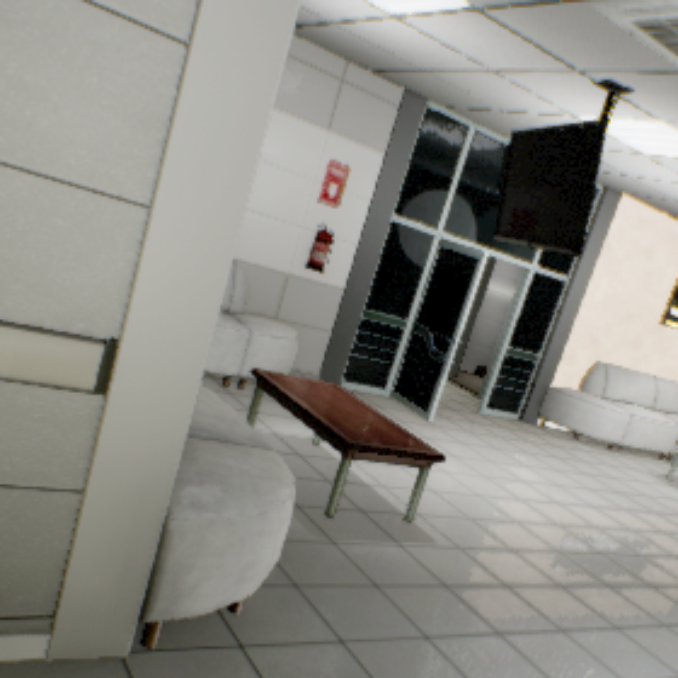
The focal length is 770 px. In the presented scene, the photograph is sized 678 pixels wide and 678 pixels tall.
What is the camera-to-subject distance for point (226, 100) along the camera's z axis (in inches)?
100

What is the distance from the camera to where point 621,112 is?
636 cm

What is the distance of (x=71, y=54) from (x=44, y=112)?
18 cm

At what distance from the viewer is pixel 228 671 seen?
2.94 m

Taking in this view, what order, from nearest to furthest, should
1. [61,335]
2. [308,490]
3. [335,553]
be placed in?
[61,335] → [335,553] → [308,490]

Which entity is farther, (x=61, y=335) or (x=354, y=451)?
(x=354, y=451)

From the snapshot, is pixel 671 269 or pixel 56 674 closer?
pixel 56 674

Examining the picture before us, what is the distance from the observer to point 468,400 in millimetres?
11000

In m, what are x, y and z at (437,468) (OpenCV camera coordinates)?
(0.90, 1.20, 6.84)

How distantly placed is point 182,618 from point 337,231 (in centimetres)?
586

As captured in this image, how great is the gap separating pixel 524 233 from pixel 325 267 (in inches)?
120

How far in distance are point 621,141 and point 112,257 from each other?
6.09m

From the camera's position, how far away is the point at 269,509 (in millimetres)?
3195

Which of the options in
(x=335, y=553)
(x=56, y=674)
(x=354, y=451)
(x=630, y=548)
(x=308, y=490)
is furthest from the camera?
(x=630, y=548)

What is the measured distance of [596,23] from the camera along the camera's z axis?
465 centimetres

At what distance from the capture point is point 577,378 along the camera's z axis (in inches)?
429

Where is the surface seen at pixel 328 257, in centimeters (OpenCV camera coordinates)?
(-8, -81, 861)

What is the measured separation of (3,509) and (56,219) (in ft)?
3.11

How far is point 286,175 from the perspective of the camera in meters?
8.16

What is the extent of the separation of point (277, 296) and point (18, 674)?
19.8 feet

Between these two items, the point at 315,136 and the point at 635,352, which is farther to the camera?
the point at 635,352

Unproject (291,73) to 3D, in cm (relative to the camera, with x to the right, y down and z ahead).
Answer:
(-41, -248, 793)

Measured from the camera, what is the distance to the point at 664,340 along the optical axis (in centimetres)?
1157
